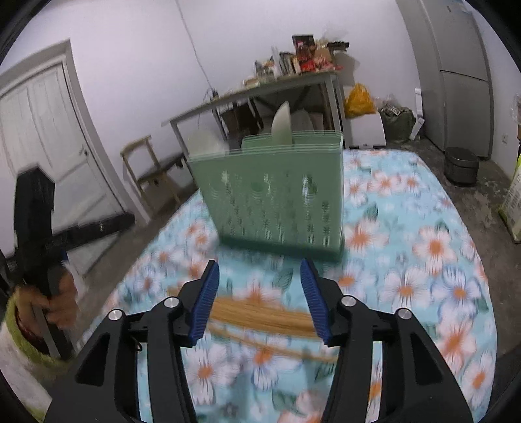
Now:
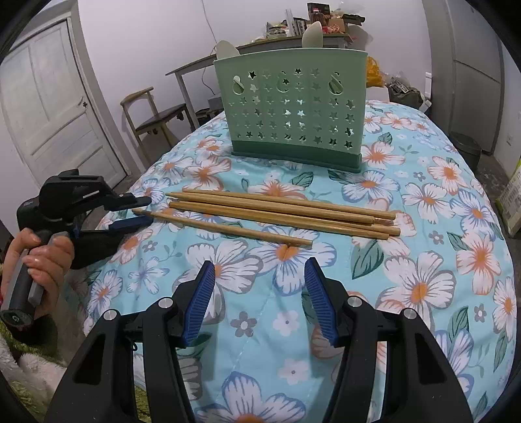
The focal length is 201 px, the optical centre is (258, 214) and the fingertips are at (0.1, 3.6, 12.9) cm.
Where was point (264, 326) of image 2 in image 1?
[244, 411]
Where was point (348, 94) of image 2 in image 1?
[322, 196]
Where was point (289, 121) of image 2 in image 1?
[268, 221]
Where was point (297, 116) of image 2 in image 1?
[274, 217]
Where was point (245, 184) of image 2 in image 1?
[229, 286]
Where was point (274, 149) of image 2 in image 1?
[257, 244]
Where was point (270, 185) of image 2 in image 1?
[251, 289]
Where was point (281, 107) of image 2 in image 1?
[258, 208]
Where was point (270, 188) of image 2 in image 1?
[251, 294]
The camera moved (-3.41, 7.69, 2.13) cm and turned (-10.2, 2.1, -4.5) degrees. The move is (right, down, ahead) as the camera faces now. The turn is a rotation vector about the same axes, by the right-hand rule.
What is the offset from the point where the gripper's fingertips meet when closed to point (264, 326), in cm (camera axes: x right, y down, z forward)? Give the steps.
Match in image 1: (244, 411)
Lens distortion: too large to triangulate
Estimated depth: about 11.8 cm
Right of the camera: about 0.5 cm
Down from the camera: about 7.4 cm
From the fingertips = (right, down, depth) - fingertips = (0.5, 7.4, 11.8) - (0.1, 3.6, 12.9) = (0.4, 3.8, -1.1) cm
Between the fingers? no
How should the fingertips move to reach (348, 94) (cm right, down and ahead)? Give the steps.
Match in image 1: (322, 196)
Lens distortion: too large to triangulate
Estimated depth: about 16.1 cm
Right of the camera: about 9.2 cm
Down from the camera: about -12.1 cm
From the fingertips = (right, down, depth) - fingertips = (9.2, -12.1, 16.1) - (0.1, 3.6, 12.9) = (9.1, -15.7, 3.2) cm
Between the fingers? no
